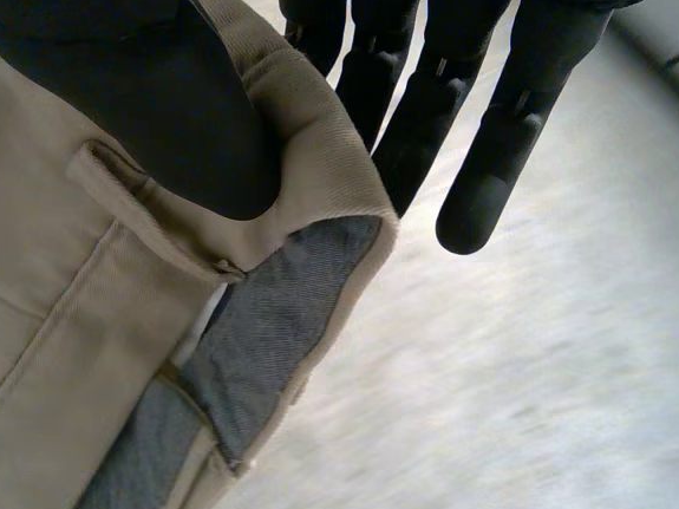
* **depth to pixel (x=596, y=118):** 97cm
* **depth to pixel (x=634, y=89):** 105cm
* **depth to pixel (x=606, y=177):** 91cm
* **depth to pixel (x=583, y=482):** 64cm
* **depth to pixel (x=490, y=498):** 59cm
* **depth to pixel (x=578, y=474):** 65cm
